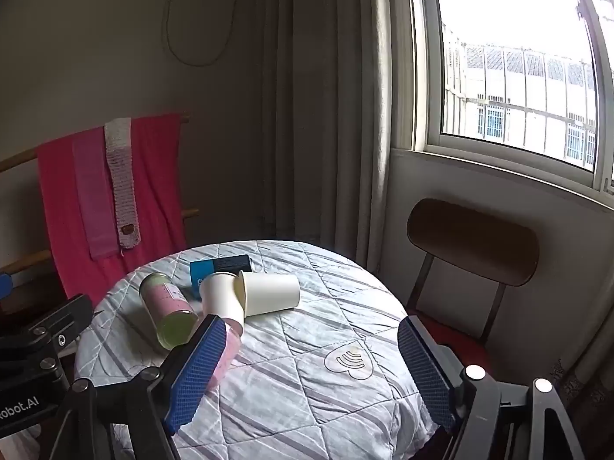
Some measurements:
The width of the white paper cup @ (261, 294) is 6 cm.
